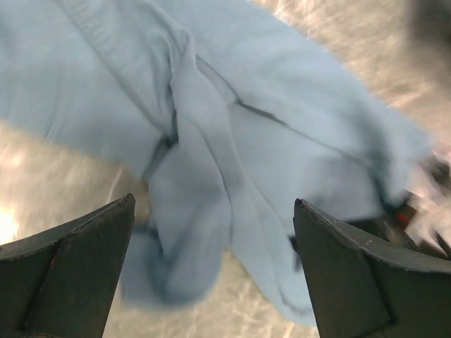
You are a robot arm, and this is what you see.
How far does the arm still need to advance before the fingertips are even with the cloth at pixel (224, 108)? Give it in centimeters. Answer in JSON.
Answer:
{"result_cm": 11.3}
